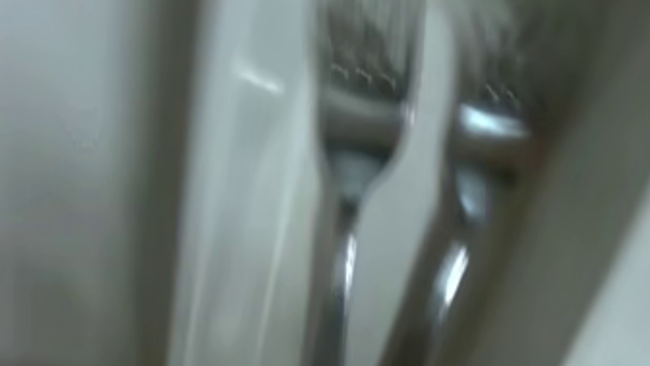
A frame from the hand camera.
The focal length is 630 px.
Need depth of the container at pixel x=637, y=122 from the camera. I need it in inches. Approximately 5.9 inches.
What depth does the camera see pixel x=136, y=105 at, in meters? Its depth is about 0.197 meters.
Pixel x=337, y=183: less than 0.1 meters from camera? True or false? false
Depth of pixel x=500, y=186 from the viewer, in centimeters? 18.7 centimeters or so.
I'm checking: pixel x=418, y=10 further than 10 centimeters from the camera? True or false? true
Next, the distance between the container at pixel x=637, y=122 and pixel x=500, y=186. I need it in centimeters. Around 4.8 centimeters, point to point.
